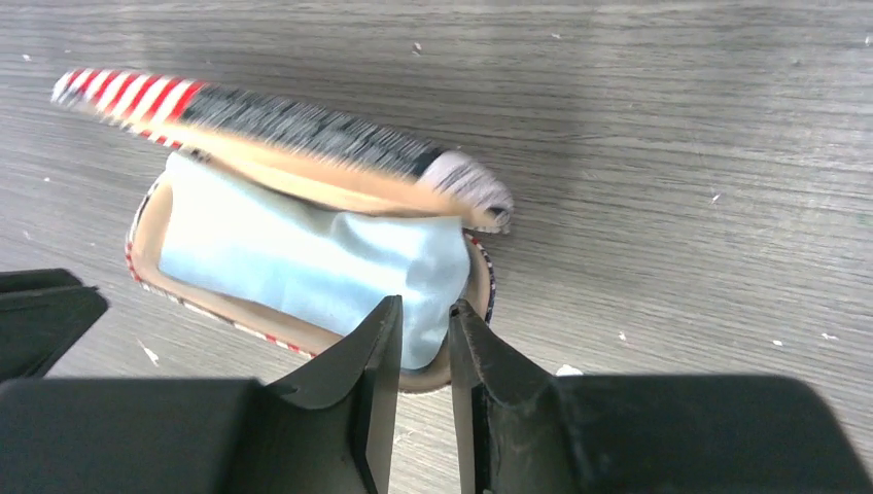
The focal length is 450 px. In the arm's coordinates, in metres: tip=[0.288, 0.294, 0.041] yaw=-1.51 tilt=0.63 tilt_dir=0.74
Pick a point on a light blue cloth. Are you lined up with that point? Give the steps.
Light blue cloth: pixel (299, 257)
Where the gripper would land if lowered vertically: (422, 306)
Gap right in the image ≈ -0.051 m
Gap up in the image ≈ 0.009 m
Image right, in the arm's axes = (cos(yaw), sin(yaw)) = (cos(-1.51), sin(-1.51)) = (0.061, -0.998)
Image up, in the arm's axes = (-sin(yaw), cos(yaw)) = (0.998, 0.061)
Move = gap right × image right + gap up × image up = -0.051 × (0.061, -0.998) + 0.009 × (0.998, 0.061) = (0.006, 0.051) m
Target = tip + move = (0.288, 0.294) + (0.006, 0.051) = (0.294, 0.345) m
Length of the move = √(0.006² + 0.051²) = 0.051 m
Lined up (within 0.02 m)? 0.051 ≥ 0.02, so no
